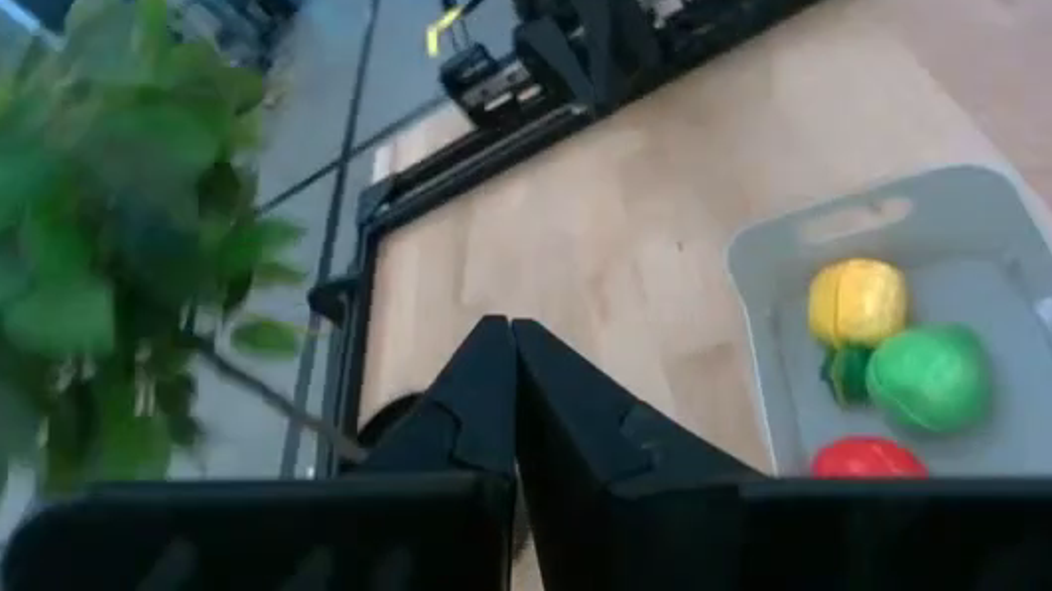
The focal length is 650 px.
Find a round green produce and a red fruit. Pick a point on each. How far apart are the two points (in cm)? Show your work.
Round green produce: at (925, 365), depth ≈ 30.7 cm
Red fruit: at (856, 459), depth ≈ 30.8 cm
Difference in the image plane ≈ 5.6 cm
Depth difference = 30.8 - 30.7 = 0.1 cm
Distance = √(difference in the image plane² + depth difference²) = √(5.6² + 0.1²) = 5.6 cm
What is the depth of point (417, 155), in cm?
79.1
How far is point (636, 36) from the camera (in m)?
0.367
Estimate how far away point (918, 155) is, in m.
0.417
